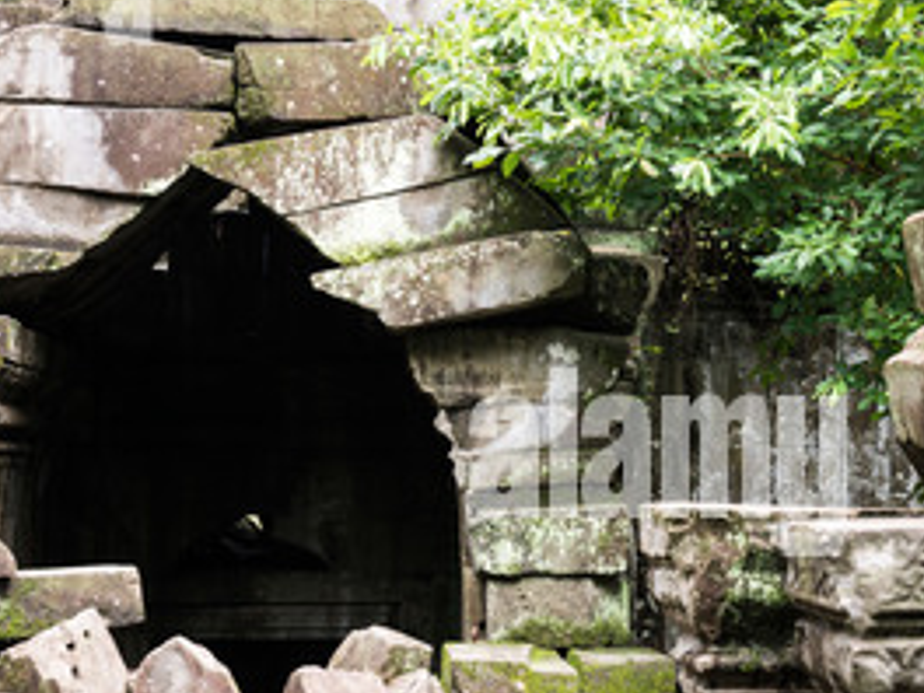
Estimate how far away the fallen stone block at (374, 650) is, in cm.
529.5
